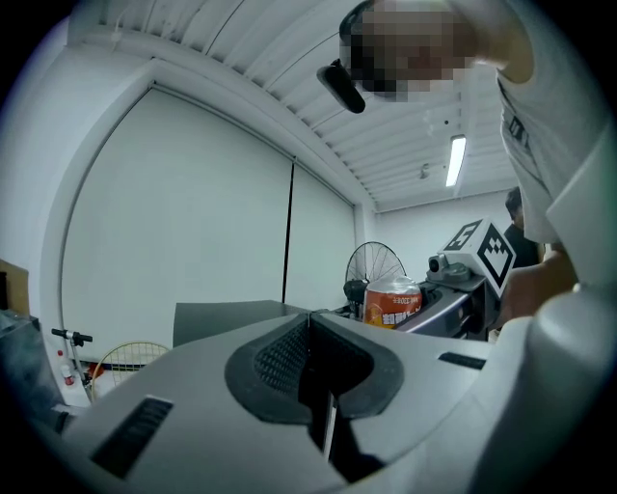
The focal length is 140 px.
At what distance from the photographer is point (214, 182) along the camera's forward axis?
96.0 centimetres

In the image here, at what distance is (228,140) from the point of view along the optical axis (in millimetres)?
1033

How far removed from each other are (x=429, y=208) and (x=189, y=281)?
4162mm

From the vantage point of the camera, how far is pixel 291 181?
159.9 centimetres

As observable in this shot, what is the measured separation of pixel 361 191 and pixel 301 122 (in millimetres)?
1744

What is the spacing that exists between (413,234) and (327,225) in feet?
7.272

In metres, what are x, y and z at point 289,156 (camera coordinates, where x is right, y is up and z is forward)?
(-0.227, 1.068, 1.573)

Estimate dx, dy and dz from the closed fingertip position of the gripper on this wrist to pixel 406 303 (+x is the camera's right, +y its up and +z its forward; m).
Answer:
(0.090, -0.004, 0.014)

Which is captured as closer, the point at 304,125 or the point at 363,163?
the point at 304,125

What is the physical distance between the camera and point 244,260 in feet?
3.691

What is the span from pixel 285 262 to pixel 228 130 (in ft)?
4.576

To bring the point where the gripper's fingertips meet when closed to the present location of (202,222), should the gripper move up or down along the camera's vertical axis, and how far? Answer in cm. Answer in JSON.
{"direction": "up", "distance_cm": 22.2}

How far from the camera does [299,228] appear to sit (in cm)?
162.5

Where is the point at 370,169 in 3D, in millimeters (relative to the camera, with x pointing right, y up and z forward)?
(1052, 1306, 2199)

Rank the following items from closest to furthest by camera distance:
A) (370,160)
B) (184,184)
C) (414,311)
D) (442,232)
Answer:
(414,311)
(184,184)
(370,160)
(442,232)

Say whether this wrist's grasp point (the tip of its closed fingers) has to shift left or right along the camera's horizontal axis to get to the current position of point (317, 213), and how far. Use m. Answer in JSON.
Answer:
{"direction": "right", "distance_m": 0.112}

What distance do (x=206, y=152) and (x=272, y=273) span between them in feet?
3.866

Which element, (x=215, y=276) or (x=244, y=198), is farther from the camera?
(x=244, y=198)

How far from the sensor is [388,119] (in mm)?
1255

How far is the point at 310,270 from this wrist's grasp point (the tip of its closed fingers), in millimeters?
1616

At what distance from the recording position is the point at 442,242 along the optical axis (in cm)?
245.3

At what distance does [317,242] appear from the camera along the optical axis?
6.074ft

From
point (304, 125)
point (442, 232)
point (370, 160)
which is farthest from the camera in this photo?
point (442, 232)

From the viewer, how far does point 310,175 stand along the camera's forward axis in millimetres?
1885

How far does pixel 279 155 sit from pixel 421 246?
321.9 centimetres

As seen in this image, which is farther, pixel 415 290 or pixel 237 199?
pixel 237 199

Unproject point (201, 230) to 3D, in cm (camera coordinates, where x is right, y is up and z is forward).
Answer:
(-74.8, 11.2, 88.6)
